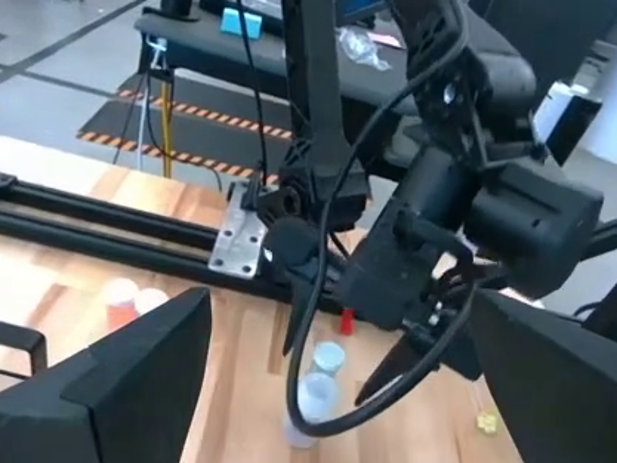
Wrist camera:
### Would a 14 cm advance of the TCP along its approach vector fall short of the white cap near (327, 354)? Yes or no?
Yes

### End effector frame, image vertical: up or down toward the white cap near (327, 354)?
Down

